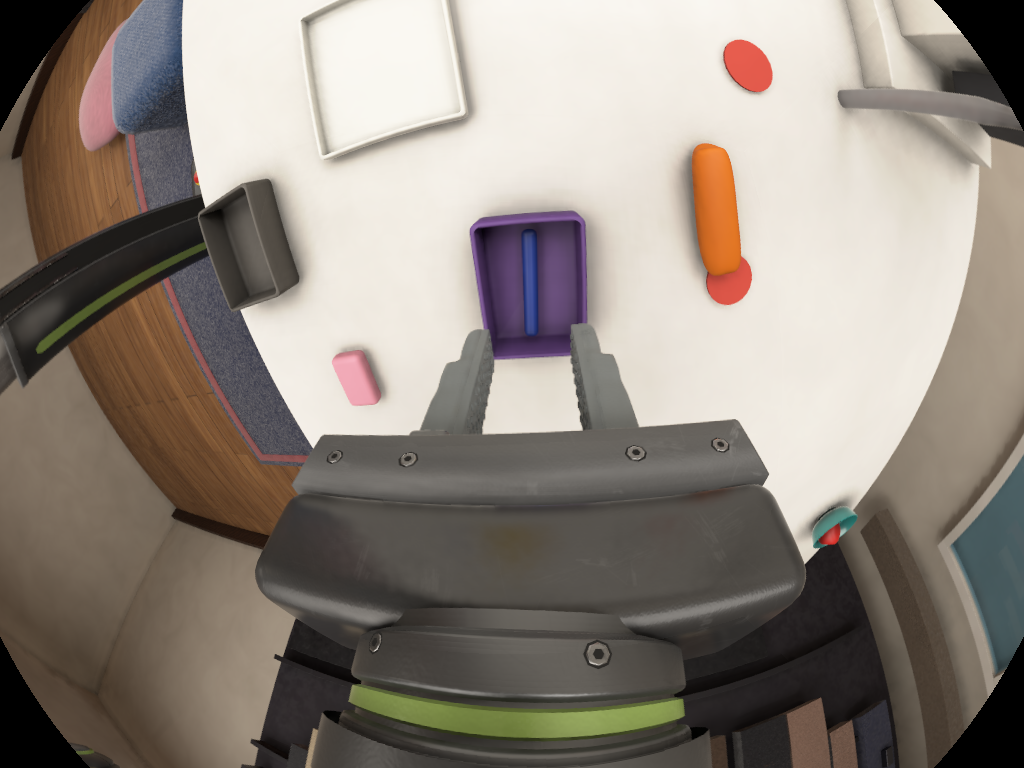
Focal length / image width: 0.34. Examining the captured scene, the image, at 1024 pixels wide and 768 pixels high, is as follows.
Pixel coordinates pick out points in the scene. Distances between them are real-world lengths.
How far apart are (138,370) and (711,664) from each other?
3.544 m

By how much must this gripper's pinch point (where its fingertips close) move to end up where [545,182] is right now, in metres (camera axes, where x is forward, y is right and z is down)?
(0.023, 0.011, -0.105)

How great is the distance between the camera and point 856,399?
25.9 centimetres

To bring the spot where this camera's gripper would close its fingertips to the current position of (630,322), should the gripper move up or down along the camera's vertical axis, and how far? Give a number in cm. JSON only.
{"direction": "up", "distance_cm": 2.6}

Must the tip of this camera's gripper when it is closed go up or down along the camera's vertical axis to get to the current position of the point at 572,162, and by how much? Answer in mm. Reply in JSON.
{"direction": "up", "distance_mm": 116}

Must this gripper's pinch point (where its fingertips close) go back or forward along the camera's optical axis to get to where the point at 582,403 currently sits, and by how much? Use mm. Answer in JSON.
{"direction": "back", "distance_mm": 47}

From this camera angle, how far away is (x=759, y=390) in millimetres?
262

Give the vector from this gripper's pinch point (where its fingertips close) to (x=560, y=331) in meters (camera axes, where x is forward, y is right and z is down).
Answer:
(0.079, 0.025, -0.019)

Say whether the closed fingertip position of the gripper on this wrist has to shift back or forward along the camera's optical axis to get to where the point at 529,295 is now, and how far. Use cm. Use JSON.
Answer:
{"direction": "forward", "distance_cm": 5.5}

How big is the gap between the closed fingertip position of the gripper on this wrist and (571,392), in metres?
0.122

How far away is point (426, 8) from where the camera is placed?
113 mm

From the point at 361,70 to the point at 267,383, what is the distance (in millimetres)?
1452

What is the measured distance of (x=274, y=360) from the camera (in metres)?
0.274

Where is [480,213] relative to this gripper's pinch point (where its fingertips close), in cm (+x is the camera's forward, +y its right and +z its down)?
(3.7, -2.9, -8.9)

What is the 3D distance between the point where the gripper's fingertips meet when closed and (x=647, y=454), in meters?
0.102

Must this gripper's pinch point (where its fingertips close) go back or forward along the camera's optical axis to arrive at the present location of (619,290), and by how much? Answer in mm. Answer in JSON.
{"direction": "forward", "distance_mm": 61}

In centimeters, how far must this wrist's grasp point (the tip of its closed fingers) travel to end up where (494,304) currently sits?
8.1

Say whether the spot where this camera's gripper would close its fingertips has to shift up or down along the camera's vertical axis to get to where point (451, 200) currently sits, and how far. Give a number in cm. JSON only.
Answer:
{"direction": "up", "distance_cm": 9.8}

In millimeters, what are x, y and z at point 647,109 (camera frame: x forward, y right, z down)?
(151, 82, -167)

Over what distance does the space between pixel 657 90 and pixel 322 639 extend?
2.128 m
